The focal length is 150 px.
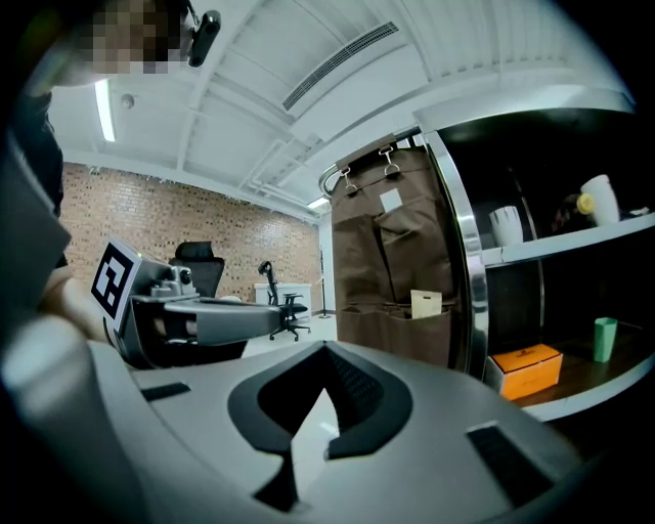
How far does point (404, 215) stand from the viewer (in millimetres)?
225

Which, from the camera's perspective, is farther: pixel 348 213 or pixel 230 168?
pixel 230 168

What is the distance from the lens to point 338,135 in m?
1.758

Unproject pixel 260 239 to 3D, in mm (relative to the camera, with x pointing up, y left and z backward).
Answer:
(390, 1296, -2811)

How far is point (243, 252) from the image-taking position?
8.360 feet

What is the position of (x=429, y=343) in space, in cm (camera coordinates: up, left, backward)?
(-13.8, -16.8, -21.2)

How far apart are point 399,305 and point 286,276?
3.037 meters

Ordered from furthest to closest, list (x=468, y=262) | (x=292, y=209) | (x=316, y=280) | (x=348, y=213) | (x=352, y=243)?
(x=316, y=280) > (x=292, y=209) > (x=348, y=213) > (x=352, y=243) > (x=468, y=262)

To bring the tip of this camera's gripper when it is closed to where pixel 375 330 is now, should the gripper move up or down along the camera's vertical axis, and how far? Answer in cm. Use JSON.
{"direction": "down", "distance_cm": 9.3}

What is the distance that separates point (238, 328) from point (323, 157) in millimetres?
2594

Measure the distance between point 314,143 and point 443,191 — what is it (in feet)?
7.763

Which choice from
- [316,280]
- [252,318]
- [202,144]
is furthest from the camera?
[316,280]

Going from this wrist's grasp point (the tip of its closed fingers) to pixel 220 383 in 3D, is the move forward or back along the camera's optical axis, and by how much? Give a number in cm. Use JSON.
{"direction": "back", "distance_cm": 6.3}

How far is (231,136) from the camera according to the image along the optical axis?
1.480 meters

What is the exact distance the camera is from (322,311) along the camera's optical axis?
3.587 metres

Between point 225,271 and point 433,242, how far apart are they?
2.805 meters

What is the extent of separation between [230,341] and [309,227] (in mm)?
3767

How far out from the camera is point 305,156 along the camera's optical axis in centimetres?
212.0

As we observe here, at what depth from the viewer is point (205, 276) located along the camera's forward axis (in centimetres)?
103.1

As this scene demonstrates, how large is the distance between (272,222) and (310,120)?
6.812 feet

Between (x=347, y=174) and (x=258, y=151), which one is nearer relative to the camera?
(x=347, y=174)

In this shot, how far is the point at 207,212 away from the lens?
2.124 m

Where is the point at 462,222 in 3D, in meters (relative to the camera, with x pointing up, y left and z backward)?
(0.056, -0.198, -0.183)

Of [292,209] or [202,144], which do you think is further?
[292,209]

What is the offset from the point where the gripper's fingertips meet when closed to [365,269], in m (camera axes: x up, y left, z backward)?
(0.034, -0.084, -0.203)

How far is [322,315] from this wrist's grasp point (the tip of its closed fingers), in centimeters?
344.5

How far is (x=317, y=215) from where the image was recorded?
12.298 feet
